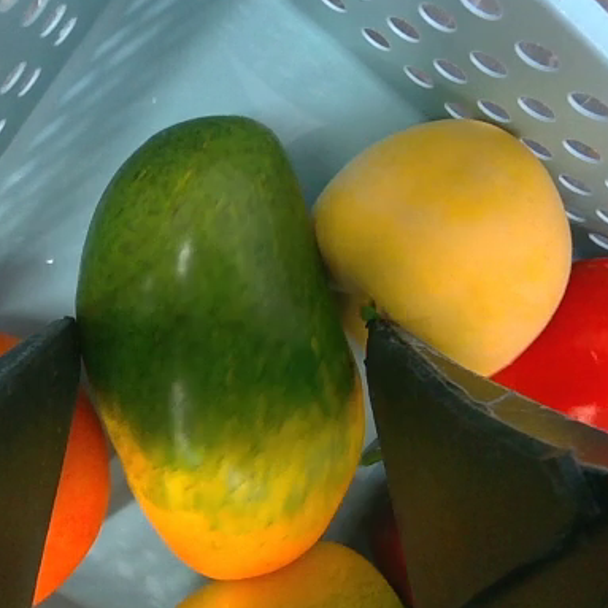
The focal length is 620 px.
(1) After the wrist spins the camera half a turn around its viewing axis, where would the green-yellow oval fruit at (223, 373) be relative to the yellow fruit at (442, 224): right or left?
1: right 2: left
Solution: 1: right
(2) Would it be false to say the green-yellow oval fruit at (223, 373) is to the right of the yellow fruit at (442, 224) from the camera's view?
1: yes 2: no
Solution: 1: yes
